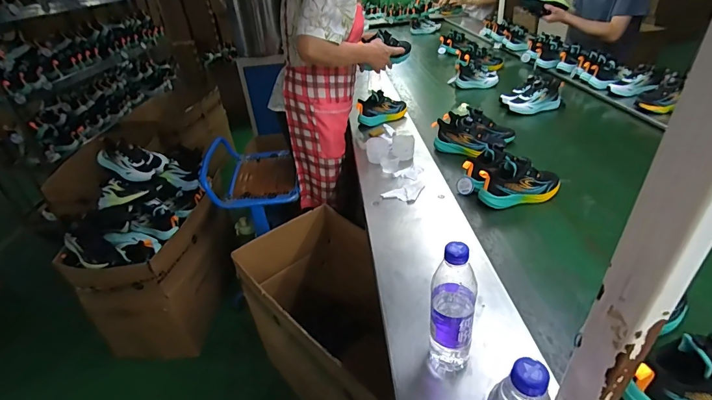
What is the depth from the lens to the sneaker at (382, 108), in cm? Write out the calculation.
Edges: (357, 108), (406, 108)
Actual size across the line of sight ≈ 18.9 cm
Apparent size = 406 - 357 = 49 px
Focal length ≈ 370 px
Distance = focal length · actual size / apparent size = 370 · 18.9 / 49 = 142.7 cm
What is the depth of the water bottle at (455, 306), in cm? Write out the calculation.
Edges: (455, 241), (451, 372)
Actual size across the line of sight ≈ 19.1 cm
Apparent size = √((455 - 451)² + (372 - 241)²) = 131 px
Distance = focal length · actual size / apparent size = 370 · 19.1 / 131 = 53.9 cm
